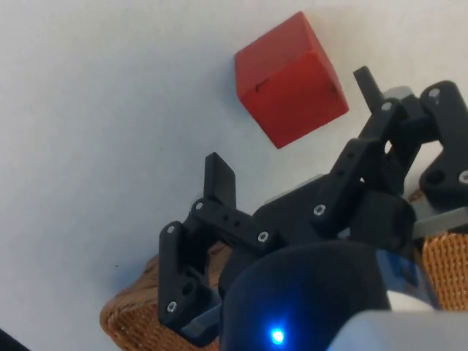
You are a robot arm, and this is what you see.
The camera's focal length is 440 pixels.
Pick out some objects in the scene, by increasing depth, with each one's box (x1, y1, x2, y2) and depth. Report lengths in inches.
1. red cube: [235, 12, 349, 148]; 9.6 in
2. brown wicker basket: [100, 233, 468, 351]; 16.1 in

